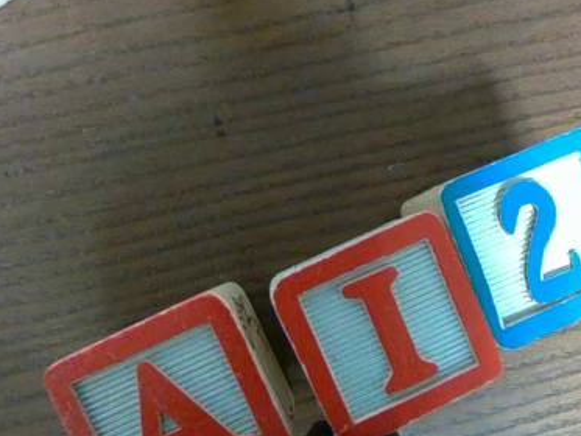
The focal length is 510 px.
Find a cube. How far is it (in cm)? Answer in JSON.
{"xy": [533, 210], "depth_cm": 8.3}
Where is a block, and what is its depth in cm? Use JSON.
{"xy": [173, 396], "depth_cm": 7.7}
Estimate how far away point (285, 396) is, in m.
0.09
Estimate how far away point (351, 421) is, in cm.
8.0
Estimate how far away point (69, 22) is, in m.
0.10
